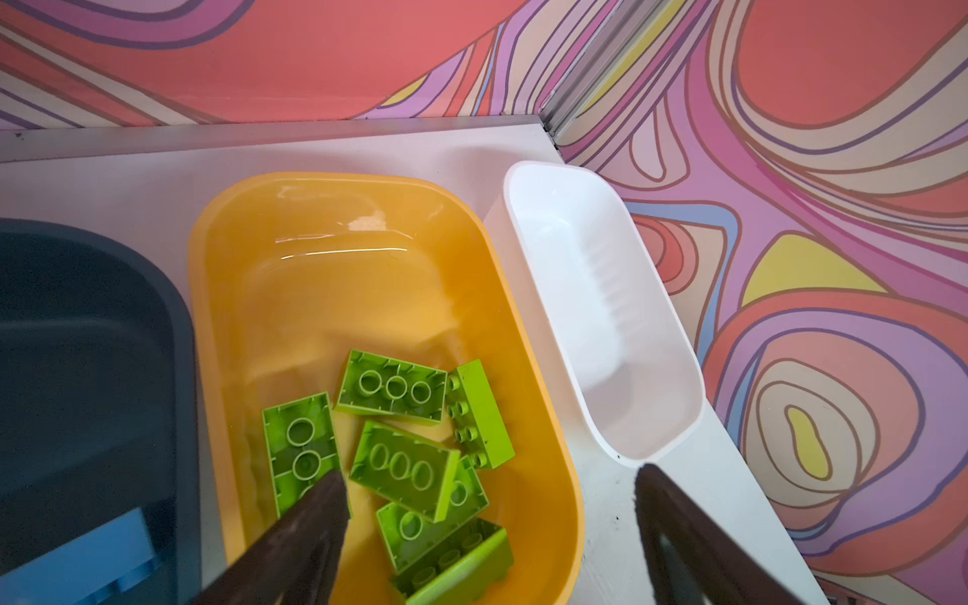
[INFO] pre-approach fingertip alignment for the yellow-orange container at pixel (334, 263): 4.1 in to the left, 0.0 in up
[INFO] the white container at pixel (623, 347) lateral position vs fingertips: 5.9 in to the right
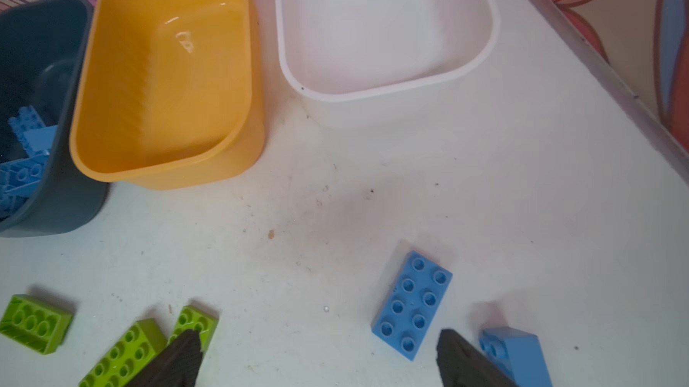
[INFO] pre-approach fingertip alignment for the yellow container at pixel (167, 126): 6.2 in to the left, 1.0 in up
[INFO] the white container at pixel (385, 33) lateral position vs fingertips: 3.1 in to the right
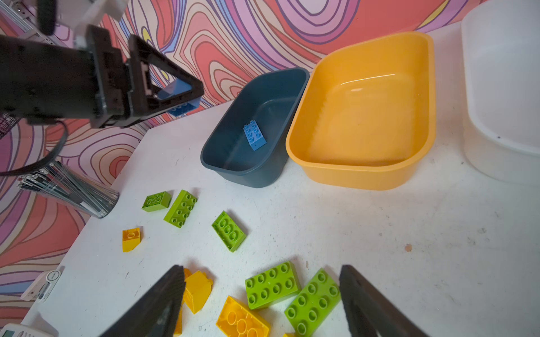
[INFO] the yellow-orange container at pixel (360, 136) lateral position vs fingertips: 6.4 in to the right
